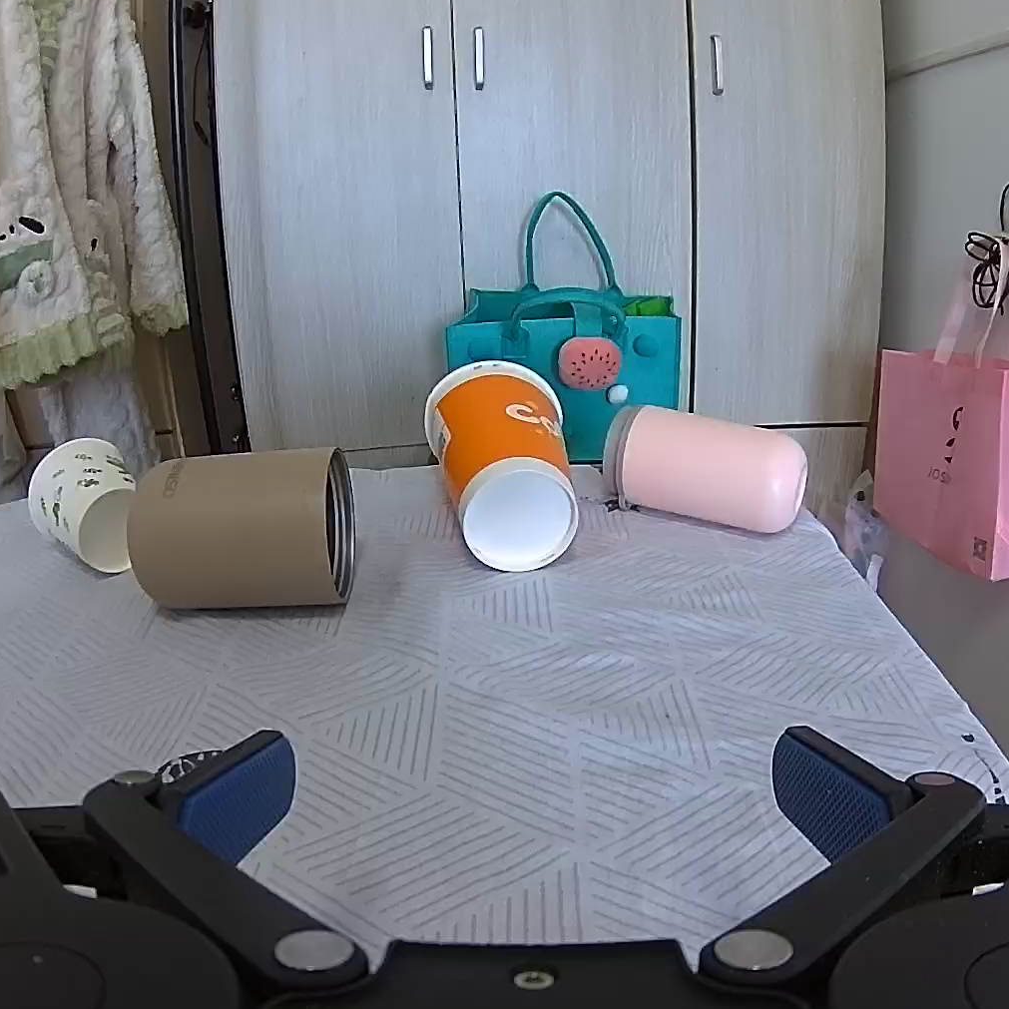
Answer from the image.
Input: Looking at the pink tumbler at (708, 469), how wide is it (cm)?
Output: 6.0cm
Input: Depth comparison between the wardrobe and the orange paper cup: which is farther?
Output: the wardrobe
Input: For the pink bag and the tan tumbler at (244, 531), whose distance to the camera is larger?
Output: the pink bag
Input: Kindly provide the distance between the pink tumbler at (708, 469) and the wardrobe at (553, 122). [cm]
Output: 76.8cm
